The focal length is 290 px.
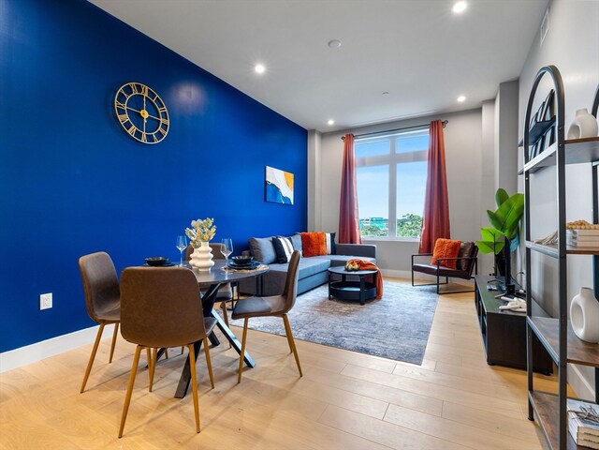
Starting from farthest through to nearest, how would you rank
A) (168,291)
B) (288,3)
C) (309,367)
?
(288,3), (309,367), (168,291)

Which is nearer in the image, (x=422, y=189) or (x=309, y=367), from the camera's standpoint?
(x=309, y=367)

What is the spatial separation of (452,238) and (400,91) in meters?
2.78

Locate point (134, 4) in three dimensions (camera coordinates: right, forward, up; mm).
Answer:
(-1517, 2637, 2025)

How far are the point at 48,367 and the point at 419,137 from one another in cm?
619

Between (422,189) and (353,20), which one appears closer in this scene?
(353,20)

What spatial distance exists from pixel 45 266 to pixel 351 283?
3484 millimetres

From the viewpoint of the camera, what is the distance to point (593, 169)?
1524 millimetres

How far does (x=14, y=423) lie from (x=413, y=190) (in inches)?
230

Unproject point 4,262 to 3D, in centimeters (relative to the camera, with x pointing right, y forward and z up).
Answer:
(-219, 213, -27)

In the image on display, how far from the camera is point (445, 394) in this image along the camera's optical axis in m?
1.84

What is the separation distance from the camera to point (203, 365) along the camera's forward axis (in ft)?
7.29

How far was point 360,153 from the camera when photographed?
6234 millimetres

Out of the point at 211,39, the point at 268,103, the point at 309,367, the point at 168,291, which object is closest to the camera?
the point at 168,291

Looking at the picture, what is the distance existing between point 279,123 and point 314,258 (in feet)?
8.65

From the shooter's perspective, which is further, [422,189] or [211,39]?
[422,189]

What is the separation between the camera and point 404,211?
5738 mm

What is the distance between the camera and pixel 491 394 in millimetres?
1843

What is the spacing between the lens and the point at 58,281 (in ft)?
7.95

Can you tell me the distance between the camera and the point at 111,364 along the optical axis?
7.31 ft

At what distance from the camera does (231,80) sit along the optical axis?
4109 mm

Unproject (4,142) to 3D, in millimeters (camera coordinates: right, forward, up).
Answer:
(-2194, 2133, 615)

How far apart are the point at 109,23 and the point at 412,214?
5.28m
